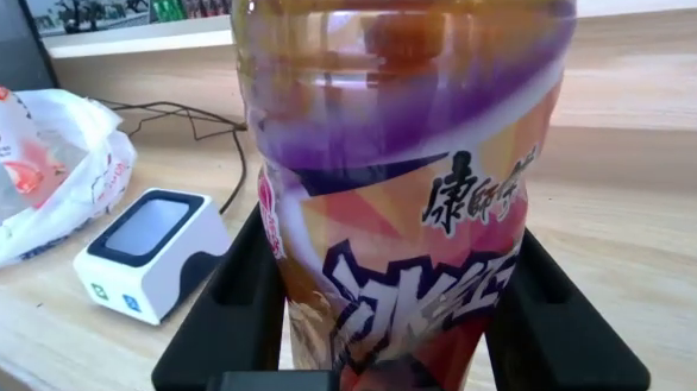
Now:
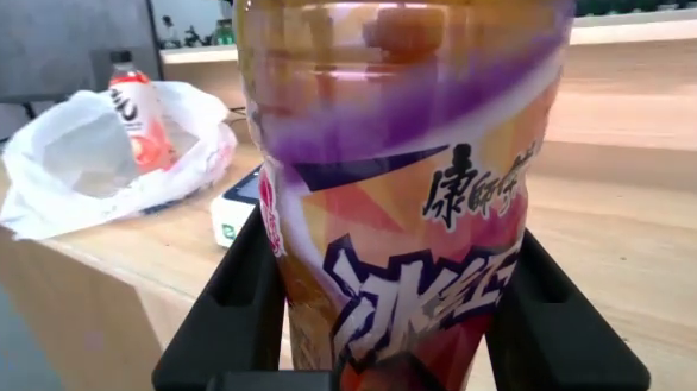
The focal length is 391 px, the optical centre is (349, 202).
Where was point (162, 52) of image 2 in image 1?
[47, 44]
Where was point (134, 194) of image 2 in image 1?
[2, 241]
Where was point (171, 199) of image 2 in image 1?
[54, 238]
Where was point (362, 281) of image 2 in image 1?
moved
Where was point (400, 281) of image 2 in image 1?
moved
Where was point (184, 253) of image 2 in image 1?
[57, 316]
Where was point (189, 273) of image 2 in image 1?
[53, 348]
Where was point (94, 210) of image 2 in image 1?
out of view
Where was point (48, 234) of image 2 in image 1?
out of view
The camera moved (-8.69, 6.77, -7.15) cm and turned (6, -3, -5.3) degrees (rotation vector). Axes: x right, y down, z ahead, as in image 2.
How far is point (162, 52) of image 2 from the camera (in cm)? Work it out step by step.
In image 1: (47, 44)
Lens distortion: small
With the camera's turn undone = (47, 44) rotated by (-6, 3, 5.3) degrees = (102, 71)
Shift in x = 102 - 162 = -60 px
Pixels from centre = 102 - 349 = -247 px
Depth = (focal length * move right - pixels from centre * move ahead) / shift = (391 * (-8.69) - (-247) * (-7.15)) / (-60) = (-3397.79 - 1766.05) / (-60) = -5163.84 / (-60) = 86.1 cm
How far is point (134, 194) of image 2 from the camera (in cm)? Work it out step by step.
In image 1: (2, 241)
Lens distortion: small
With the camera's turn undone = (2, 241) rotated by (-6, 3, 5.3) degrees = (29, 250)
Shift in x = 29 - 134 = -105 px
Pixels from centre = 29 - 349 = -320 px
Depth = (focal length * move right - pixels from centre * move ahead) / shift = (391 * (-8.69) - (-320) * (-7.15)) / (-105) = (-3397.79 - 2288) / (-105) = -5685.79 / (-105) = 54.2 cm
